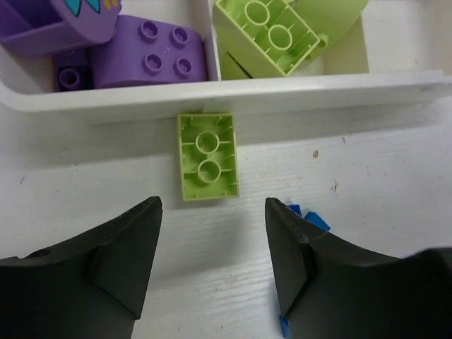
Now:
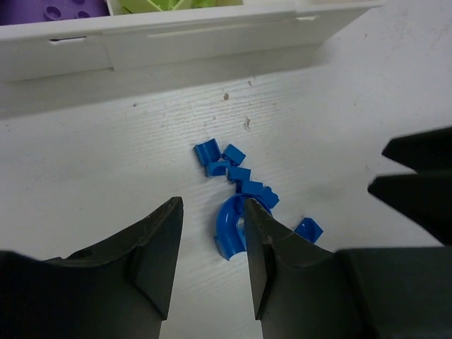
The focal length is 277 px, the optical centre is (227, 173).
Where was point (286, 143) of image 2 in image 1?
[375, 215]
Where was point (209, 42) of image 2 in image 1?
[316, 100]
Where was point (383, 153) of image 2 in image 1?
out of view
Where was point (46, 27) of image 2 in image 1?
[152, 90]
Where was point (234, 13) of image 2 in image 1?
[364, 82]
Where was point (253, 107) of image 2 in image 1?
[344, 170]
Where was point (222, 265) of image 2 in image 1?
out of view
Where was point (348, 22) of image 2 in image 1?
out of view
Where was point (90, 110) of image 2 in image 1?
[168, 158]
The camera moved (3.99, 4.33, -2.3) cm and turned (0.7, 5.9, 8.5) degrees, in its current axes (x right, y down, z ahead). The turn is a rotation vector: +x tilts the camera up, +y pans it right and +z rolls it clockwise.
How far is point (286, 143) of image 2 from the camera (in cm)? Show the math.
Match in image 1: (375, 215)
Lens distortion: small
Without the rotation = (375, 215) rotated by (-0.7, -5.9, -8.5) degrees = (345, 197)
Parallax in x = 345 - 286 = 59 px
Pixels from centre = 345 - 227 = 118 px
Depth = (focal length · move right - pixels from centre · move ahead) / parallax = (277 · 3.99 - 118 · (-2.3)) / 59 = (1105.23 - (-271.4)) / 59 = 1376.63 / 59 = 23.3 cm
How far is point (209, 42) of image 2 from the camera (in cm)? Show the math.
Match in image 1: (316, 100)
Lens distortion: small
Without the rotation = (316, 100) rotated by (-0.7, -5.9, -8.5) degrees = (274, 95)
Parallax in x = 274 - 209 = 65 px
Pixels from centre = 274 - 227 = 47 px
Depth = (focal length · move right - pixels from centre · move ahead) / parallax = (277 · 3.99 - 47 · (-2.3)) / 65 = (1105.23 - (-108.1)) / 65 = 1213.33 / 65 = 18.7 cm
